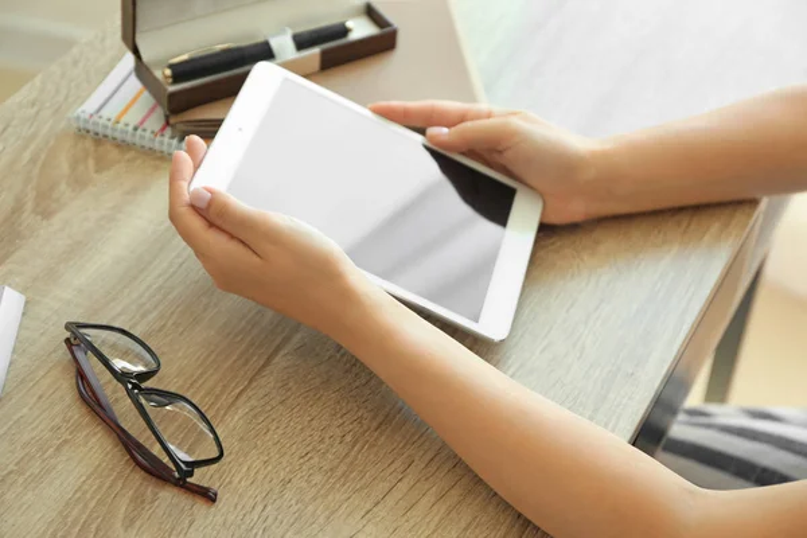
1. I'm curious how wide the black pen near (245, 54) is. (Unit: mm)
About 13 millimeters, judging by the image.
2. Judging by the image, how wide do you think the pen clip near (201, 53) is? (Unit: mm)
My estimate is 3 millimeters.
3. Quick one: the eyeglasses near (148, 402) or the black pen near (245, 54), which is farther out from the camera?
the black pen
4. The black pen near (245, 54) to the eyeglasses near (148, 402), how far? (Unit: mm)
Approximately 245 millimeters.
5. Which object is physically larger, the black pen near (245, 54) or the white tablet computer near (379, 197)?
The white tablet computer wins.
6. Estimate the physical length of the pen clip near (201, 53) from the picture. (Unit: mm)
close to 41 millimeters
